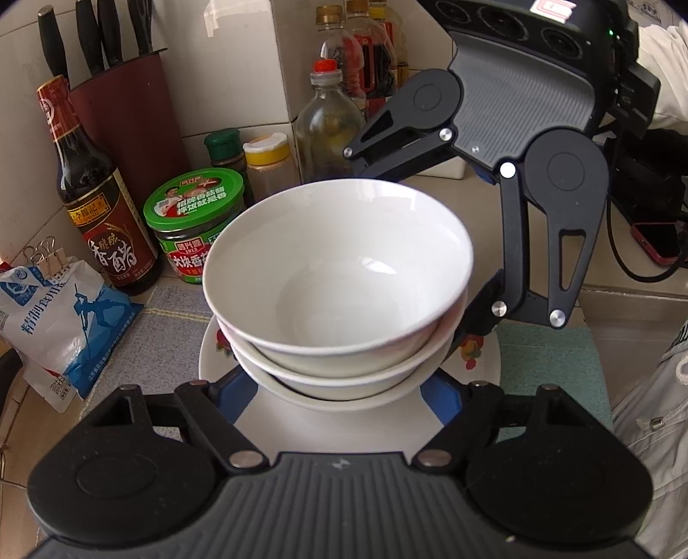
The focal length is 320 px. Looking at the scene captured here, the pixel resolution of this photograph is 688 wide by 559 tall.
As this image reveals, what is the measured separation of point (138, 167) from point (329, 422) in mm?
303

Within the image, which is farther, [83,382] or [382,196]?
[83,382]

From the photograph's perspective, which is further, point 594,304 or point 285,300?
point 594,304

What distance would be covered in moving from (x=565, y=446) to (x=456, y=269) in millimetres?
77

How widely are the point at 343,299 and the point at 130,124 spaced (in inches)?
11.44

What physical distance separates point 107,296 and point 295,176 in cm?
22.5

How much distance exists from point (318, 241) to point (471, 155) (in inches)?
3.52

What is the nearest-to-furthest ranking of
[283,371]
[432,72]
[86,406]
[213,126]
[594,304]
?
[283,371], [432,72], [86,406], [594,304], [213,126]

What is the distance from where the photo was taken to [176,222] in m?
0.244

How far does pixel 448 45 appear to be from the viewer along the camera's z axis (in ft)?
1.698

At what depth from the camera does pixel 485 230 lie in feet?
1.066

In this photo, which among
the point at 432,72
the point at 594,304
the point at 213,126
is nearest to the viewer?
the point at 432,72

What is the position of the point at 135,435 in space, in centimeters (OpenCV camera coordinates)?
(-4.9, 3.5, 6.0)

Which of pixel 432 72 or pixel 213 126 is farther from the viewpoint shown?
pixel 213 126

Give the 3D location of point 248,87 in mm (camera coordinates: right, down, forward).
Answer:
(-99, -219, 291)

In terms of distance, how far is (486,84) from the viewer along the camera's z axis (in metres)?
0.128

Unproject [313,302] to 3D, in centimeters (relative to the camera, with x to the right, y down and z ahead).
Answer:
(-1.3, 0.6, 16.0)

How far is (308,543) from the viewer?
0.039 metres

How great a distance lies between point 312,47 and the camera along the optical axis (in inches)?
12.13

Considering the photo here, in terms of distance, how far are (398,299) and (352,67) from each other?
1.059ft

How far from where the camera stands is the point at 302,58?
0.973ft

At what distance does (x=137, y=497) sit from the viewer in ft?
0.141

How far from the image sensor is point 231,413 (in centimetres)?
11.1
